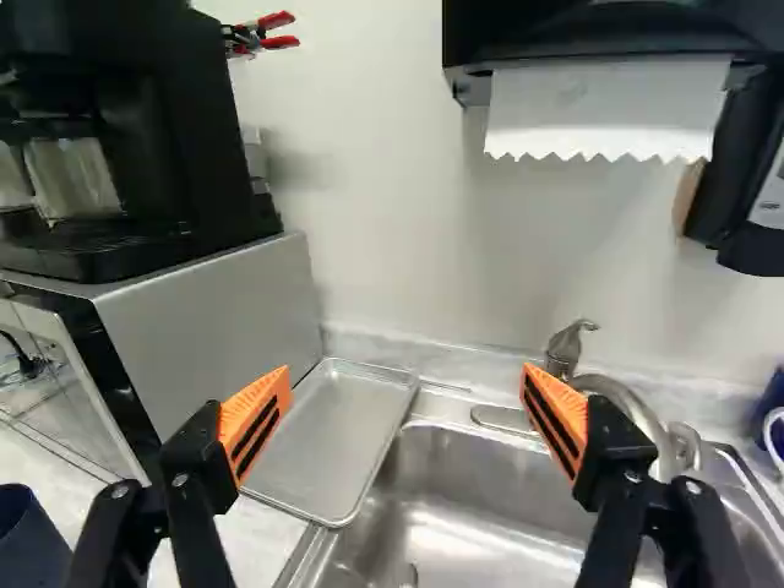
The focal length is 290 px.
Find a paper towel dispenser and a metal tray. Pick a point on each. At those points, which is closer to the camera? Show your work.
Paper towel dispenser: at (600, 31), depth ≈ 23.9 cm
Metal tray: at (328, 444), depth ≈ 48.9 cm
Compare the depths: 23.9 < 48.9
Closer to the camera: paper towel dispenser
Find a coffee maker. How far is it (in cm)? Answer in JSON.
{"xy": [121, 135], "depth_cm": 33.3}
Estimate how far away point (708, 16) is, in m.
0.22
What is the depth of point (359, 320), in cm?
67.8
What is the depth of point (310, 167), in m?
0.56
